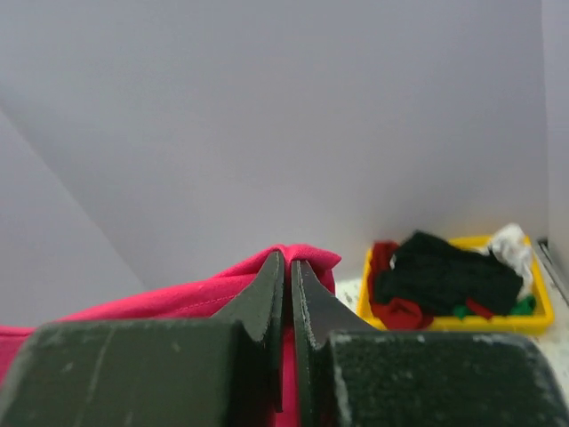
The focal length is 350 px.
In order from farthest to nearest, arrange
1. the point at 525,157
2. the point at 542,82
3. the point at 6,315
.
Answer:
the point at 6,315 > the point at 525,157 > the point at 542,82

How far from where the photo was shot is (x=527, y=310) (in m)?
0.663

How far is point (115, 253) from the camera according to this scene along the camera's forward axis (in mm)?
1112

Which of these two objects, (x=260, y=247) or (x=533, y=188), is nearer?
(x=533, y=188)

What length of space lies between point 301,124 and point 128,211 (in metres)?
0.579

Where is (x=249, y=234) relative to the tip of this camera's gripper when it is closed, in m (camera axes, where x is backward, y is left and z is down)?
(-0.828, 0.116, 0.025)

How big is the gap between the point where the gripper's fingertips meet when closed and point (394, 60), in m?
0.641

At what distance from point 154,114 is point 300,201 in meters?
0.405

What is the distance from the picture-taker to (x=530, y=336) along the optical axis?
2.146 ft

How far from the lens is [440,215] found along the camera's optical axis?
2.760ft

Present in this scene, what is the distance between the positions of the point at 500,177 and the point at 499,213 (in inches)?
3.75

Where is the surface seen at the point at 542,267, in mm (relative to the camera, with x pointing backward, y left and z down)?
(-794, -577, 111)

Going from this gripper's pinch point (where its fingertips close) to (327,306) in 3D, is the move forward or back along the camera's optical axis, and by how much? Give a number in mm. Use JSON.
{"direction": "back", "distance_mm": 61}

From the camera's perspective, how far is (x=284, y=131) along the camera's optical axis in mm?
787

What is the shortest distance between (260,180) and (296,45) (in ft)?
1.052

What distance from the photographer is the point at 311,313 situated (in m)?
0.083

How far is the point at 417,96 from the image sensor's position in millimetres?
697

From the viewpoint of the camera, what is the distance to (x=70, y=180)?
97.9 centimetres

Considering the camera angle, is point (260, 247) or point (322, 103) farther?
point (260, 247)

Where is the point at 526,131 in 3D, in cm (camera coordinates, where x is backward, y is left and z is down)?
(-69.7, -47.4, -17.7)

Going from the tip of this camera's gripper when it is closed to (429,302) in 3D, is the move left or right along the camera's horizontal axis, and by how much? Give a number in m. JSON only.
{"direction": "right", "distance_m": 0.269}

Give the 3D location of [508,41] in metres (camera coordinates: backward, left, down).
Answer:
(-0.617, -0.386, -0.317)

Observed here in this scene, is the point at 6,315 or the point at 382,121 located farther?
the point at 6,315

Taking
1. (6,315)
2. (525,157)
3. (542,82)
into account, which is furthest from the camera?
(6,315)

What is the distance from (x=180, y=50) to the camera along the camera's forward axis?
72.0 cm

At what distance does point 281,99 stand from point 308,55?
10.4cm

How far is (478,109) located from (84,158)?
96.0 cm
